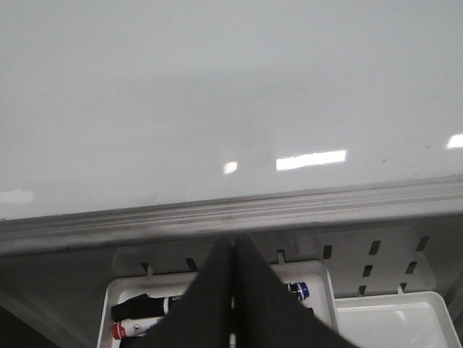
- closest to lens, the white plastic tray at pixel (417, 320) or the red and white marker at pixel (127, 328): The red and white marker.
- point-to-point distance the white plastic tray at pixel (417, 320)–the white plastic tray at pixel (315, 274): 129 millimetres.
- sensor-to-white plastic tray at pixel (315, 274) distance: 319 millimetres.
